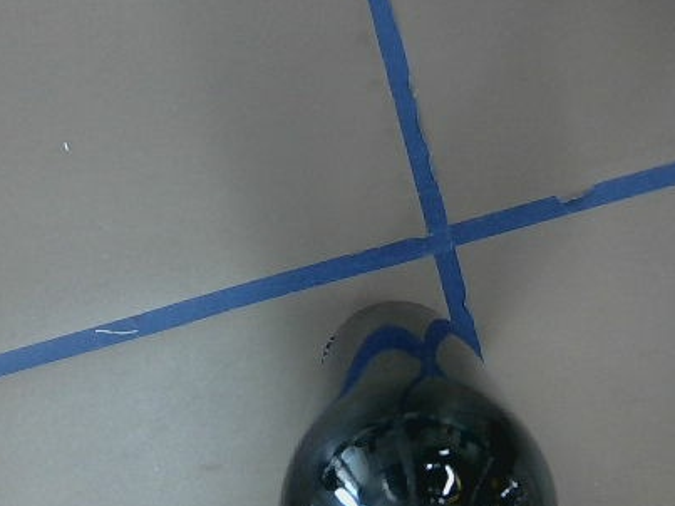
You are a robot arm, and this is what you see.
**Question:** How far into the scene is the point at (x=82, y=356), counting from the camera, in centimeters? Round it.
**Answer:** 36 centimeters

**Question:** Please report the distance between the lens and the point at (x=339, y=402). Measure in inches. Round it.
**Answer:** 8 inches

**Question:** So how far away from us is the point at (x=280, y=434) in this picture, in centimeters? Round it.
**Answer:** 36 centimeters

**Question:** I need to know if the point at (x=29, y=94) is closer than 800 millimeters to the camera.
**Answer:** yes

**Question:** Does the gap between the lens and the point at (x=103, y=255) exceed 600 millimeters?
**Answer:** no

